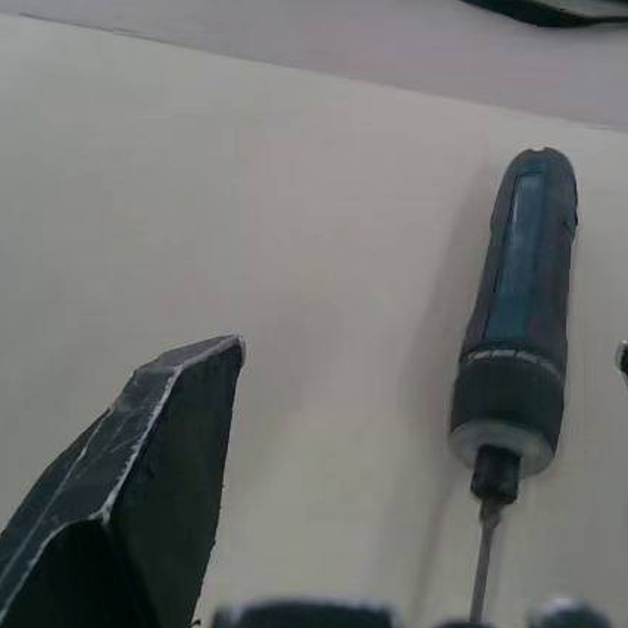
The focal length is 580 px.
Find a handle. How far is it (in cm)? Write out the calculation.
Position in the image: (516, 309)
Opposite edges: (477, 304), (565, 316)
Apparent size = √((565 − 477)² + (316 − 304)²) = 89 px
Real size ≈ 3.0 cm
Depth = focal length × real size / apparent size = 580 × 3.0 / 89 = 19.6 cm
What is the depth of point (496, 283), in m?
0.207
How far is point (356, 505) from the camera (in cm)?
18.5
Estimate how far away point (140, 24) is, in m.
0.394
